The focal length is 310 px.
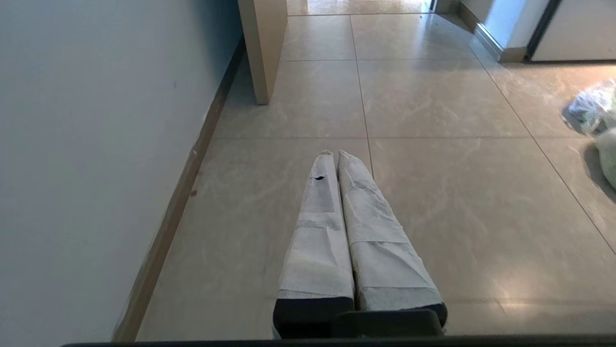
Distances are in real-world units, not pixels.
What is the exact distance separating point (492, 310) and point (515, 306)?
0.057 m

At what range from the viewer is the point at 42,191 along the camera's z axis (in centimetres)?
48.2

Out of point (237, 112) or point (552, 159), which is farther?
point (237, 112)

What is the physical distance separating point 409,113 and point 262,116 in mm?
591

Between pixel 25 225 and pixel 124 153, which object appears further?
pixel 124 153

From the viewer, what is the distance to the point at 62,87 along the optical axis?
51.4 centimetres

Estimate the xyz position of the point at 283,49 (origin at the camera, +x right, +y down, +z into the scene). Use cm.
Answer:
(-13.1, -69.4, 168.0)

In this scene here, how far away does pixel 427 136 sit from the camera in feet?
3.786

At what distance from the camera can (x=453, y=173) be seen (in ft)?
3.360

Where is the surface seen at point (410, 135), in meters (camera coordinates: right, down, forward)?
(0.379, -0.164, 1.162)

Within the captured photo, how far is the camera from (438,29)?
1.797 meters

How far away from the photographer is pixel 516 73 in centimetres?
143.7

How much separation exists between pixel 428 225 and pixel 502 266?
0.204m

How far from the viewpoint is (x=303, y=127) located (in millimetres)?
1214

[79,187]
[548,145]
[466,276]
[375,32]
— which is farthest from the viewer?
[375,32]

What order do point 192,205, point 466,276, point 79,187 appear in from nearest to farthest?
point 79,187, point 466,276, point 192,205

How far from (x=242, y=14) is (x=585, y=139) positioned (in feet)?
4.201

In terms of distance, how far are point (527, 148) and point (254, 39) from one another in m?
1.037

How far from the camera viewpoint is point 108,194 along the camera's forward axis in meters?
0.634

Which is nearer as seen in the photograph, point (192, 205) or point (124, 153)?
point (124, 153)

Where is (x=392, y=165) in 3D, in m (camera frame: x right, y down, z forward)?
(0.286, -0.047, 1.058)

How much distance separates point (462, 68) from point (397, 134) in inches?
24.47

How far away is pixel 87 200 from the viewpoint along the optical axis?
0.576 meters
